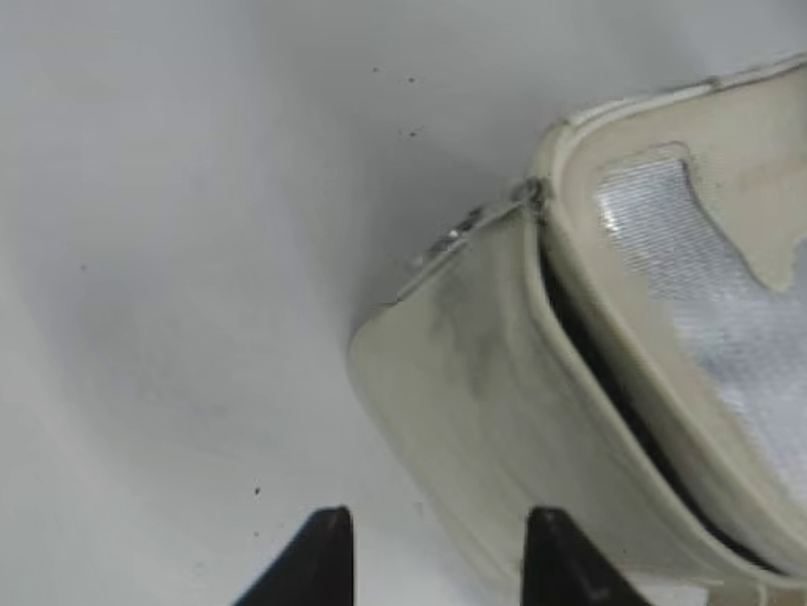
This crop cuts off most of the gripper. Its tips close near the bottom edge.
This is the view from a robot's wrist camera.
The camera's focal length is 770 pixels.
Operator: Which way should I jog the tool to line it up with the bag near [664, 344], left or right?
A. right B. left
Robot: A
Operator: Quick check: fingertips to the bag near [664, 344], along the approach axis, how far?
A. 0.083 m B. 0.266 m C. 0.476 m D. 0.148 m
Robot: A
